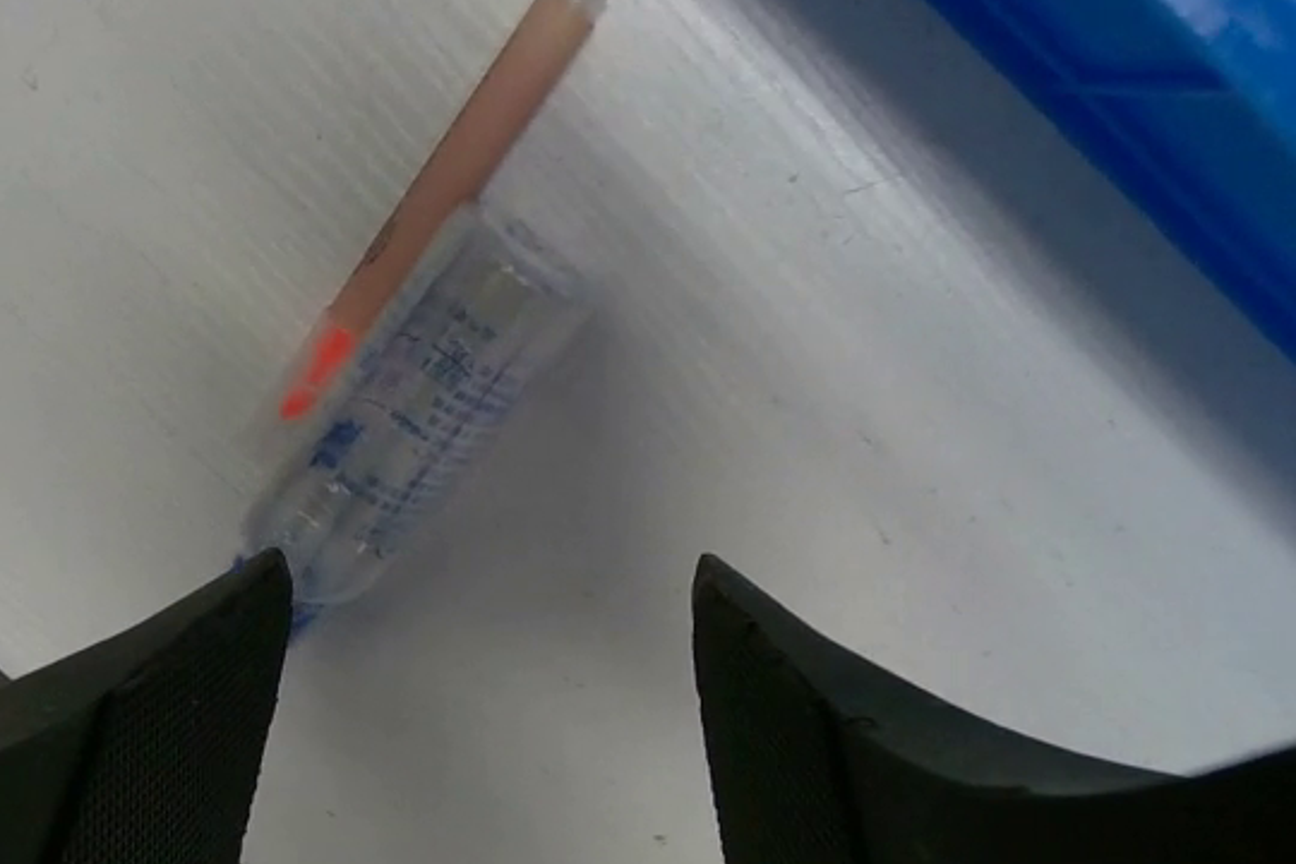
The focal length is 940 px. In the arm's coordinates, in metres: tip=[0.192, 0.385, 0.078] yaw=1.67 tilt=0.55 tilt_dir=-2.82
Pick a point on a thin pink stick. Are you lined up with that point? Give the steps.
Thin pink stick: pixel (462, 159)
Where the gripper would land: (537, 451)
Gap right in the picture ≈ -0.015 m
Gap up in the picture ≈ 0.061 m
Picture right, in the arm's axes = (cos(yaw), sin(yaw)) = (cos(1.67), sin(1.67)) = (-0.099, 0.995)
Picture up, in the arm's axes = (-sin(yaw), cos(yaw)) = (-0.995, -0.099)
Move = gap right × picture right + gap up × picture up = -0.015 × (-0.099, 0.995) + 0.061 × (-0.995, -0.099) = (-0.059, -0.021) m
New position = tip + move = (0.192, 0.385) + (-0.059, -0.021) = (0.133, 0.364) m
Distance to move = √((-0.059)² + (-0.021)²) = 0.063 m
Lined up (within 0.02 m)? 0.063 ≥ 0.02, so no
